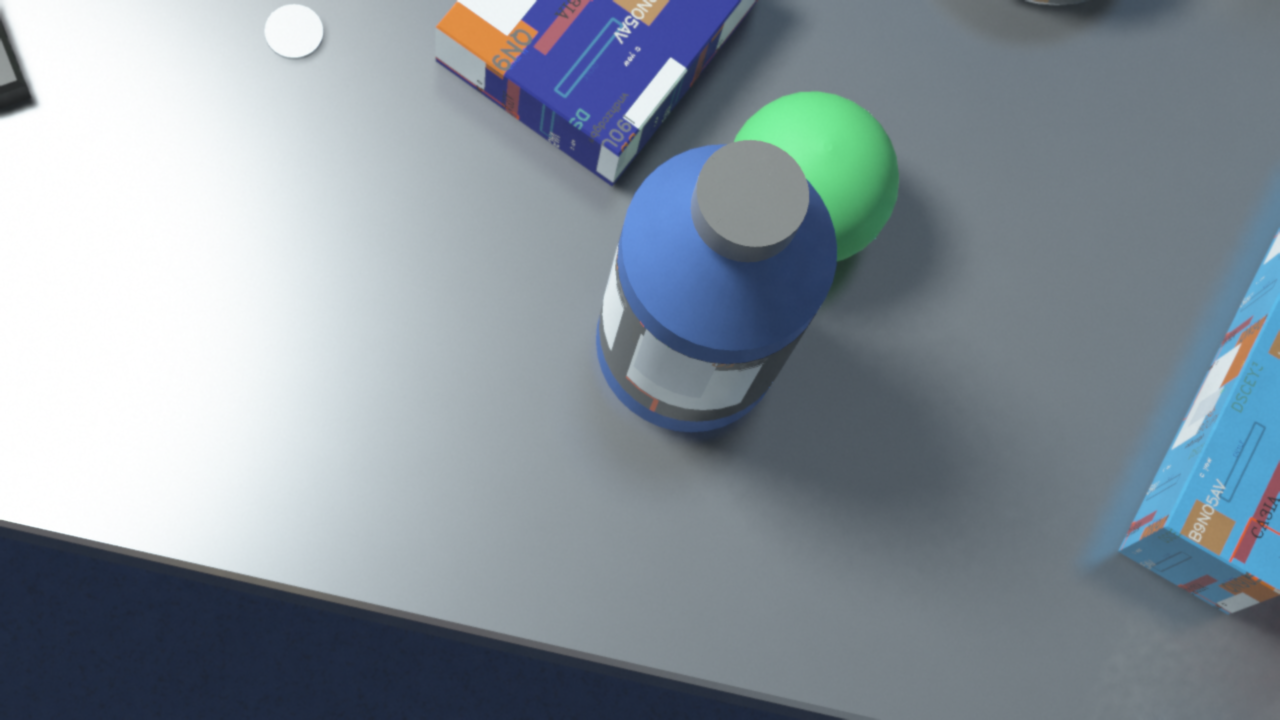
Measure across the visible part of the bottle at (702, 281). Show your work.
True size ≈ 5.9 cm
Endpoints: (614, 258), (816, 312)
Size in pixels = √((816 - 614)² + (312 - 258)²) = 209 px
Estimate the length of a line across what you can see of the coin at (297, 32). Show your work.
True size ≈ 2.0 cm
Endpoints: (265, 32), (323, 32)
Size in pixels = 323 - 265 = 58 px
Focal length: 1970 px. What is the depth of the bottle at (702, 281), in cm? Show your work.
Distance from the camera = focal length · true size / size in pixels = 1970 · 5.9 / 209 = 55.6 cm
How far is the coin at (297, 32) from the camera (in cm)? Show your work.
Distance from the camera = focal length · true size / size in pixels = 1970 · 2.0 / 58 = 67.9 cm
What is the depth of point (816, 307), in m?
0.559
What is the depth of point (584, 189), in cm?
66.8
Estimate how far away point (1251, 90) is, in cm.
70.3
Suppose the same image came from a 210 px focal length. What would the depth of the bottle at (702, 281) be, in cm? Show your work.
Distance from the camera = focal length · true size / size in pixels = 210 · 5.9 / 209 = 5.9 cm
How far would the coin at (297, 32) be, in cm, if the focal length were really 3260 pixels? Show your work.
Distance from the camera = focal length · true size / size in pixels = 3260 · 2.0 / 58 = 112.4 cm
